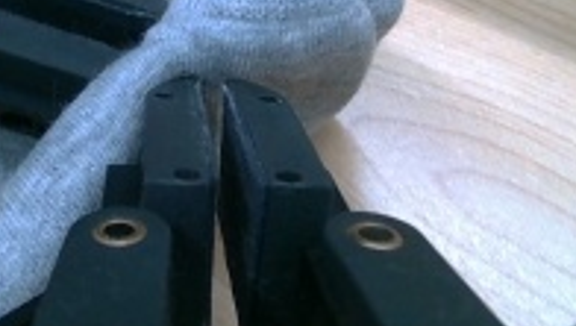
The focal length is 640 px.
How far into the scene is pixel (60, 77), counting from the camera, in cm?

around 9.3 centimetres

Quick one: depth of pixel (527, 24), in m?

around 0.161 metres

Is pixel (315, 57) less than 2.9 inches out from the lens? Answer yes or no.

no

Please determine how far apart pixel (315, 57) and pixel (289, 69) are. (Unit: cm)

around 0.4 centimetres

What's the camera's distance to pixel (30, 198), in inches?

around 3.1 inches

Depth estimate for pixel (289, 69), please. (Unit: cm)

around 9.4 centimetres

